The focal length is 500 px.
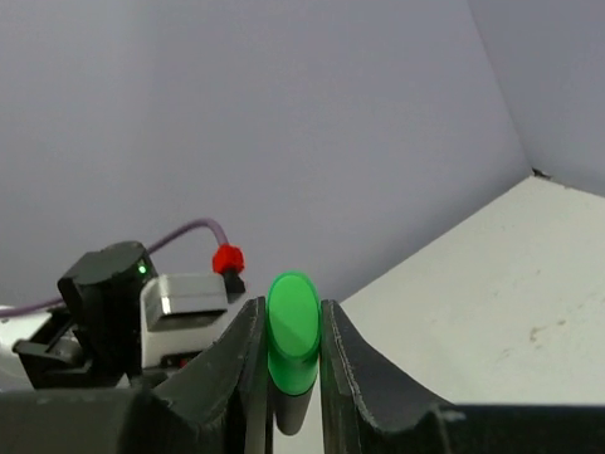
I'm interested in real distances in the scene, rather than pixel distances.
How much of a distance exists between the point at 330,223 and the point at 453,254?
20.8cm

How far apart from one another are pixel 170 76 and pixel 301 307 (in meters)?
0.664

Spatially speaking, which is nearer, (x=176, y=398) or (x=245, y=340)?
(x=176, y=398)

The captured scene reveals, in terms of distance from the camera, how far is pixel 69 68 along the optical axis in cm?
68.5

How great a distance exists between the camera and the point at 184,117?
742mm

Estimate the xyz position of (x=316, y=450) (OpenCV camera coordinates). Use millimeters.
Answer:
(17, 275, 603)

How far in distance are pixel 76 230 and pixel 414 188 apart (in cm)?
55.9

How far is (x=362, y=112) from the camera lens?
0.804 m

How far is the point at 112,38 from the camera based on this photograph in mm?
687

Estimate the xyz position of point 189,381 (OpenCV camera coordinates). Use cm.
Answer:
(-1.9, 2.6, 8.4)

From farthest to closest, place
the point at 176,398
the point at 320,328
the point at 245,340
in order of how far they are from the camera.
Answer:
the point at 320,328 > the point at 245,340 > the point at 176,398

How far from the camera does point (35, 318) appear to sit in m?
0.423

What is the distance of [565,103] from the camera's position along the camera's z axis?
71.5 cm

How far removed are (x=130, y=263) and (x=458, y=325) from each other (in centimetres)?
46.6

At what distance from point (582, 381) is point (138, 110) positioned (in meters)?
0.658

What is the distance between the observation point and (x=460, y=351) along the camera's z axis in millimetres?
615

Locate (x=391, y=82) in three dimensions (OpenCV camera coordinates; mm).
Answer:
(144, -233, 800)

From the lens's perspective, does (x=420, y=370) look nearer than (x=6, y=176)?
Yes

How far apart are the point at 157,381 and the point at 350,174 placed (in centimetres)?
59.1

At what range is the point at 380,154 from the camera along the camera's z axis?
0.832 meters

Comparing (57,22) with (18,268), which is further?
(18,268)

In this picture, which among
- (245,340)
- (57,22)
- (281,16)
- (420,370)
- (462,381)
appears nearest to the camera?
(245,340)

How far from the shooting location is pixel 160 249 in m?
0.790
